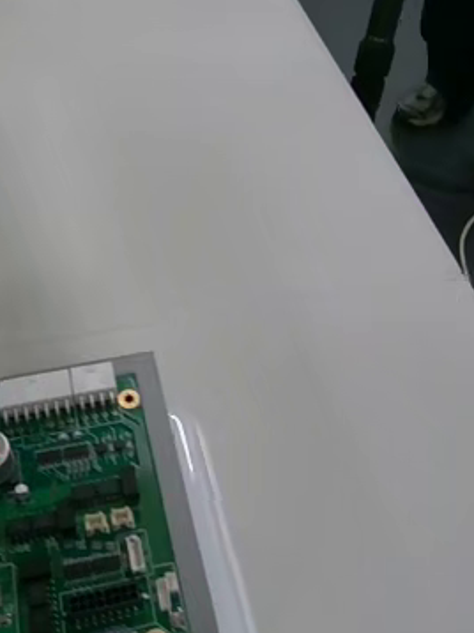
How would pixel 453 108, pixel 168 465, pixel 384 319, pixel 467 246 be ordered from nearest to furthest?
pixel 168 465
pixel 384 319
pixel 467 246
pixel 453 108

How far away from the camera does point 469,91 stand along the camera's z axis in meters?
1.697

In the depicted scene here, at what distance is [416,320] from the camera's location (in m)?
0.517

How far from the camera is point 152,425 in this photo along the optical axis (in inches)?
11.46

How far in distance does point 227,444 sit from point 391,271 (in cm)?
19.8

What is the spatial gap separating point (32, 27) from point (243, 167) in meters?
0.308

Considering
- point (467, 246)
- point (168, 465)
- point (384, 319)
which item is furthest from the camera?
point (467, 246)

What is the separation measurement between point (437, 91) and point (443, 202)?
312 millimetres

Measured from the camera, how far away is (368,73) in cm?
100.3

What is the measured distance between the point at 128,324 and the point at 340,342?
0.501 feet

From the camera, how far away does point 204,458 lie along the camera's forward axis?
33.4 cm

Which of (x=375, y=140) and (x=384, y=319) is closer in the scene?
(x=384, y=319)

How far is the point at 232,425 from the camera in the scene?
0.456m

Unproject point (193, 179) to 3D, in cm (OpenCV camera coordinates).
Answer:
(-3.8, -11.7, 59.9)

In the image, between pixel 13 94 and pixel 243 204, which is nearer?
pixel 243 204

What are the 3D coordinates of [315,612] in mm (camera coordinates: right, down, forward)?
(44, 166, 387)

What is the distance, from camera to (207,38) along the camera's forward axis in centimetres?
73.5

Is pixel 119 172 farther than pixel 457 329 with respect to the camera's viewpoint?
Yes

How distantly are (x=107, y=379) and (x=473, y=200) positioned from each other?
151.3 cm

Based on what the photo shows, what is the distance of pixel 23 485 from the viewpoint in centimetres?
26.6

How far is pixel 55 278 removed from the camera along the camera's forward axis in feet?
1.719

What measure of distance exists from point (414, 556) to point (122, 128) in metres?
0.439

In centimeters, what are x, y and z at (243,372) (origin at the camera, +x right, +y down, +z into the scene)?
(0.4, 3.9, 48.1)
